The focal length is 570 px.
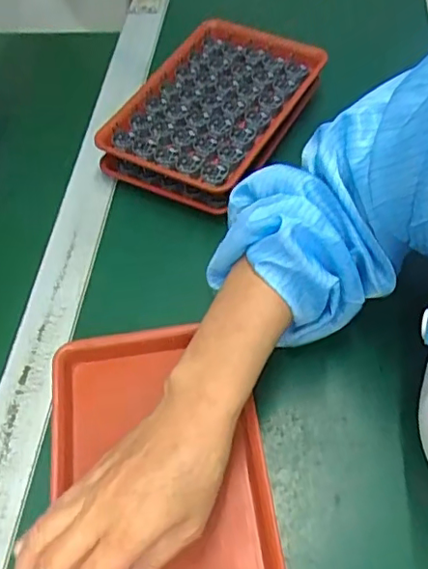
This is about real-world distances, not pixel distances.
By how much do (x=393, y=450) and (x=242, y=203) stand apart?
227mm

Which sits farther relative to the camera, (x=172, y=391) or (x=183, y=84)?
(x=183, y=84)

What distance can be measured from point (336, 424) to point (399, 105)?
0.788 feet

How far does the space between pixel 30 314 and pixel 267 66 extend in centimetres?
36.9

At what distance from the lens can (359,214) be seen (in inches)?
15.65

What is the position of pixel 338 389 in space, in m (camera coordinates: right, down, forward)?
(0.101, 0.085, 0.457)

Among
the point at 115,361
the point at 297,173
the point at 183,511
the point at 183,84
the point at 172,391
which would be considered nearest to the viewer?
the point at 183,511

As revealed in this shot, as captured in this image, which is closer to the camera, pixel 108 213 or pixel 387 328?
pixel 387 328

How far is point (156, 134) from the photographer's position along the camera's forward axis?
587mm

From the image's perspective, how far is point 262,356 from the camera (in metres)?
0.381

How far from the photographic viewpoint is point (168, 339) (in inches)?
19.04

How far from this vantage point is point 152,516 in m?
0.316

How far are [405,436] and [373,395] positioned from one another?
0.039 meters

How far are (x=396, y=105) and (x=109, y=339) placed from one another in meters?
0.284

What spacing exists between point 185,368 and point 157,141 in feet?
0.954

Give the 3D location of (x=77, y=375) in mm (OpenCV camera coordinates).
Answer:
(-115, 77, 479)

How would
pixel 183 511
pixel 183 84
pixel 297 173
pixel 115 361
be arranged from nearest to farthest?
pixel 183 511 → pixel 297 173 → pixel 115 361 → pixel 183 84

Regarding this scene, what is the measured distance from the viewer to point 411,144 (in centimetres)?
33.2

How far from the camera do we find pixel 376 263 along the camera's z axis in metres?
0.417

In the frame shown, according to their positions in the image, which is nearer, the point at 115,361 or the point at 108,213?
the point at 115,361

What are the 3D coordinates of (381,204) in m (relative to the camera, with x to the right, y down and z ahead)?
(0.108, -0.051, 0.371)

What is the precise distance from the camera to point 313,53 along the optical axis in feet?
2.095

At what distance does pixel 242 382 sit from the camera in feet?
1.201
